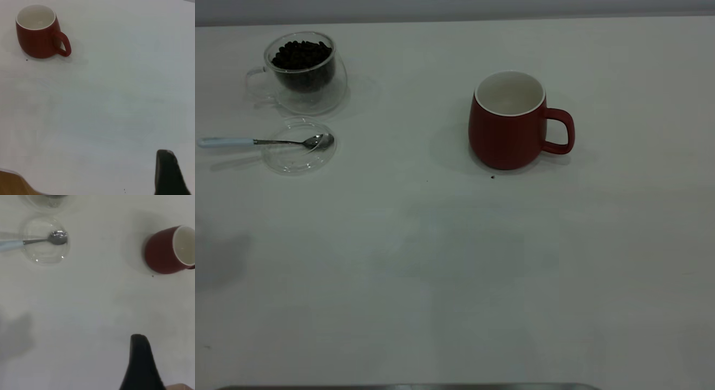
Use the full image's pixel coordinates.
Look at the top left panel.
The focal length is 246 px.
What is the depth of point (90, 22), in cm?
65.7
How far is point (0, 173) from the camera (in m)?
0.452
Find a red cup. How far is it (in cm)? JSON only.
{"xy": [38, 38], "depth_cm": 52.4}
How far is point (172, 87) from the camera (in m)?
0.574
